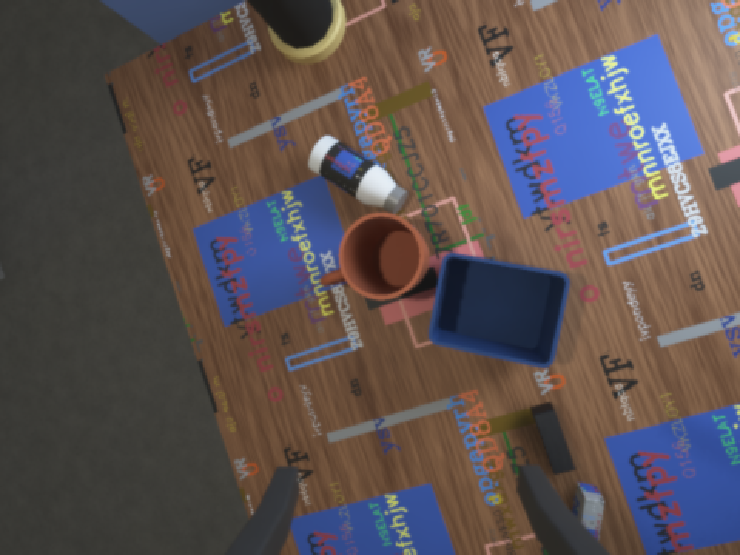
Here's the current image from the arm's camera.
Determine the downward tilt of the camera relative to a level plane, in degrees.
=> 77
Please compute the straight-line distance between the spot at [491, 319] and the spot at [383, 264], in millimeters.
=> 135
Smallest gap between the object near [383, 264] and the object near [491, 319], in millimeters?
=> 14
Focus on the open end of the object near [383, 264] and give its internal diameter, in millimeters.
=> 72
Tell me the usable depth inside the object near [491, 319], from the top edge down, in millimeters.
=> 78
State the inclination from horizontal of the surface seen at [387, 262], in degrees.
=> 0
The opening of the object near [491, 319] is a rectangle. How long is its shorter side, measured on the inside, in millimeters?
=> 81
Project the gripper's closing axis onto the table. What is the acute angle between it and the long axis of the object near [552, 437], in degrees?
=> 71
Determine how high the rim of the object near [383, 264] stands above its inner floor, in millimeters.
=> 105
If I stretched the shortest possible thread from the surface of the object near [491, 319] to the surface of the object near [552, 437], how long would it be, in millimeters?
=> 56
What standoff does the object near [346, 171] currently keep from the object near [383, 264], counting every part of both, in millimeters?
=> 11
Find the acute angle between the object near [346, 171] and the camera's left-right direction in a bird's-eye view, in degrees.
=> 33
